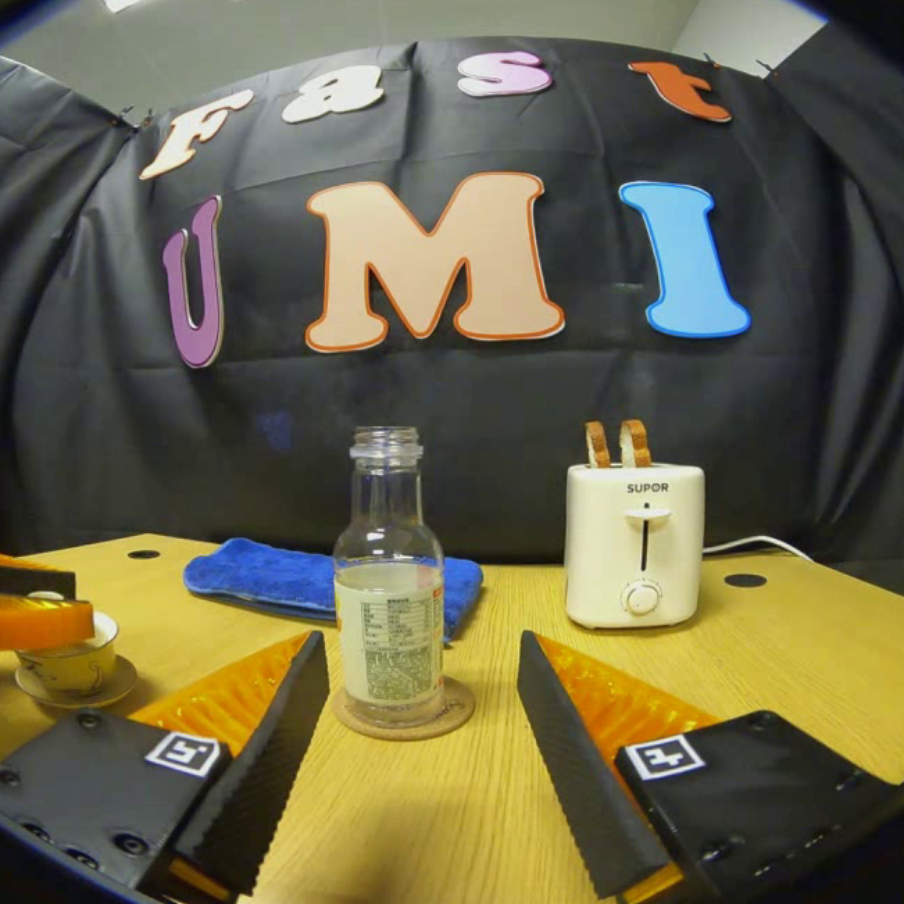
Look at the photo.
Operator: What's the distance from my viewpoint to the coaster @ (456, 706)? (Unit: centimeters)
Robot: Estimated at 24.2 centimeters.
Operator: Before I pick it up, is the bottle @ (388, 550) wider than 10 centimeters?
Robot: No
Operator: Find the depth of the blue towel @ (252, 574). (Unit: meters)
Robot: It's roughly 0.432 meters from the lens.
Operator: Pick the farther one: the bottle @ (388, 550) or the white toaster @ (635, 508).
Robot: The white toaster.
